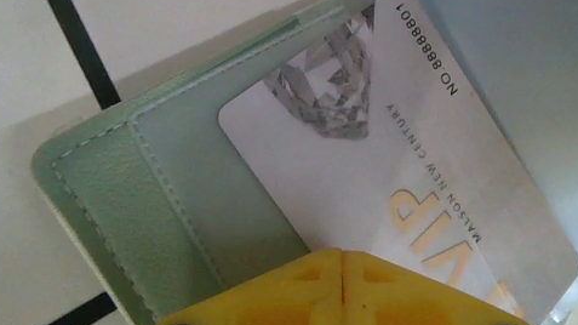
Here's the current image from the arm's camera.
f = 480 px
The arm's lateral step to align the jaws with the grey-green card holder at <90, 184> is 4.3 centimetres to the left.
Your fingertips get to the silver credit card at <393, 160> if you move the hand 1.2 centimetres to the right, 1.4 centimetres up and 1.9 centimetres forward.
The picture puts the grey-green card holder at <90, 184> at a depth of 8.3 centimetres.
